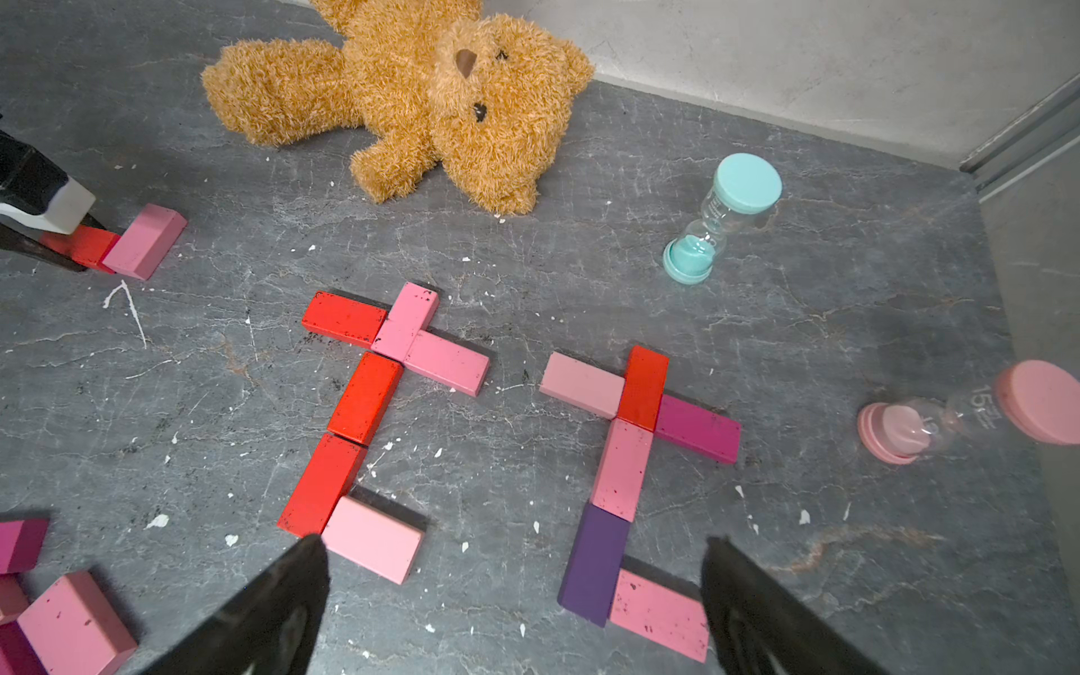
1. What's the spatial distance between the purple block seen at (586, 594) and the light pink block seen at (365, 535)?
roughly 145 mm
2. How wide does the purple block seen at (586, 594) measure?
Somewhere near 32 mm.
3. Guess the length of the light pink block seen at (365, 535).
60 mm end to end.
